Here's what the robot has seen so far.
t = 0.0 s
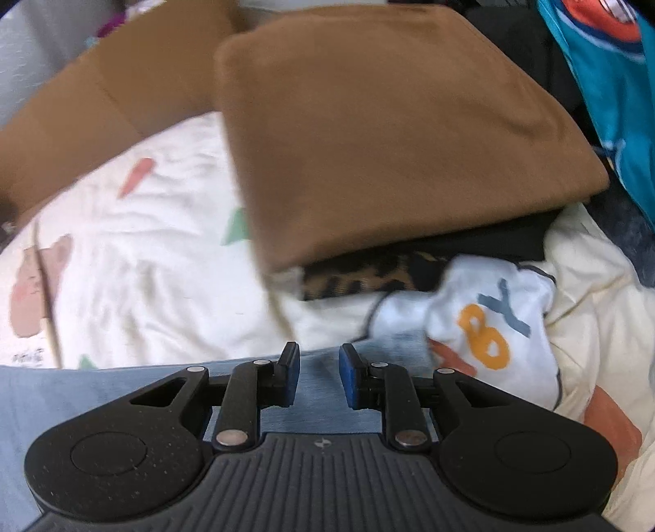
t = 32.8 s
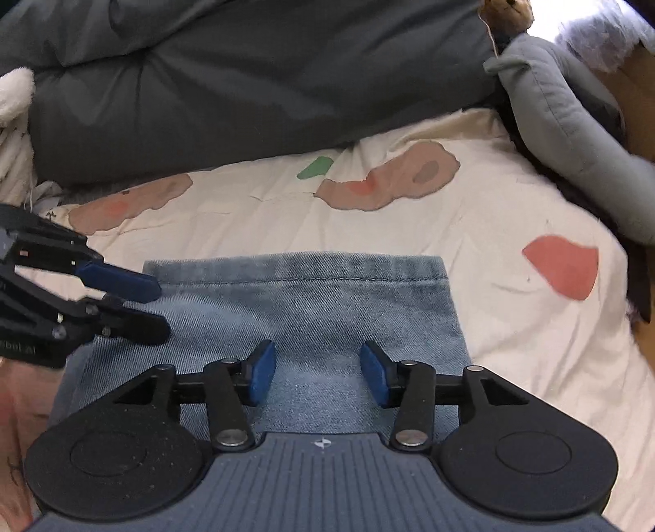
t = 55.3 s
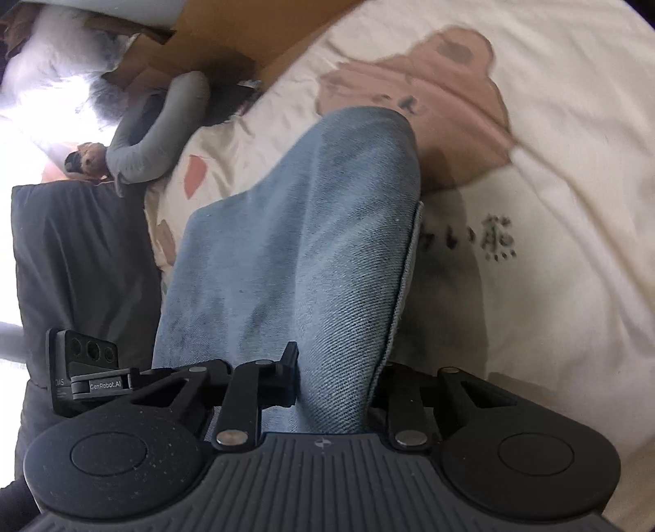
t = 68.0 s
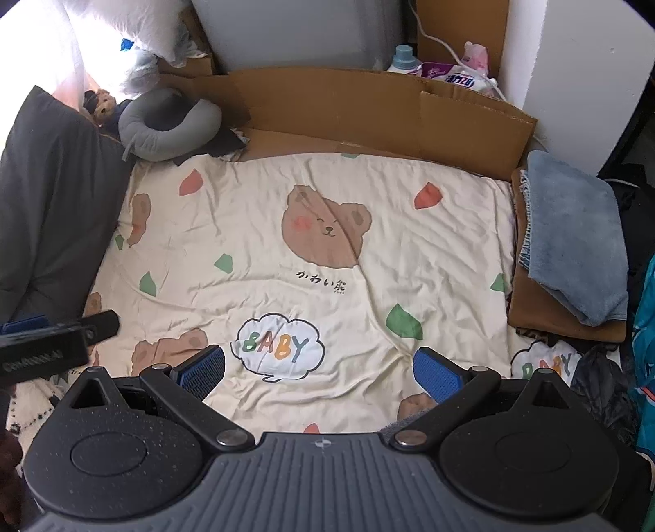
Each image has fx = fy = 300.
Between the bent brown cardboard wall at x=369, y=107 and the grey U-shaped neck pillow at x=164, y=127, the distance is 56 cm.
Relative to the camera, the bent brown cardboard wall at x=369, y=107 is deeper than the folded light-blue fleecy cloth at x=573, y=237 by 24 cm.
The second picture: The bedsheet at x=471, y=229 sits 23 cm from the camera.
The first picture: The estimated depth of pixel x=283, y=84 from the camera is 17 cm.
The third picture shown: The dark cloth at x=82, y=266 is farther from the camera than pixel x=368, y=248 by 42 cm.
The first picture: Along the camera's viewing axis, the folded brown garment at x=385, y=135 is 16 cm out.
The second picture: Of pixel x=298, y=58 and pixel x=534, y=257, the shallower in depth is pixel x=534, y=257.
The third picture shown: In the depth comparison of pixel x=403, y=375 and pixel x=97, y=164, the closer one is pixel x=403, y=375.
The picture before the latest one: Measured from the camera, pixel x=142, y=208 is 58 cm away.
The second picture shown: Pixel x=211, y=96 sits 30 cm from the camera.
